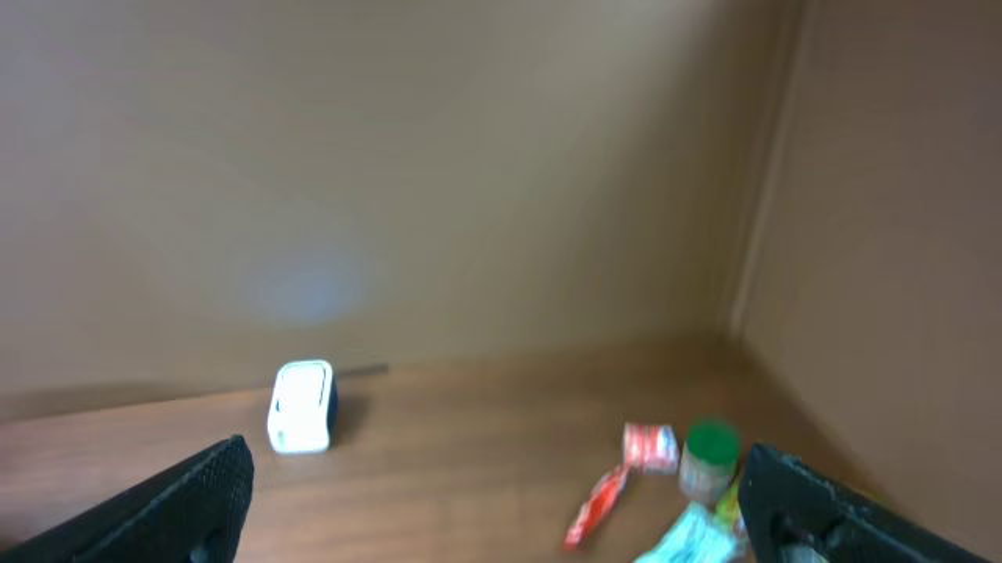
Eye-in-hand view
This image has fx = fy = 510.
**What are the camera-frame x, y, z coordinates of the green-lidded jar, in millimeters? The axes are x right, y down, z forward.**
(282, 227, 662)

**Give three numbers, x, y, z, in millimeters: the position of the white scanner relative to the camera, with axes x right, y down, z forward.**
(-306, 164, 808)

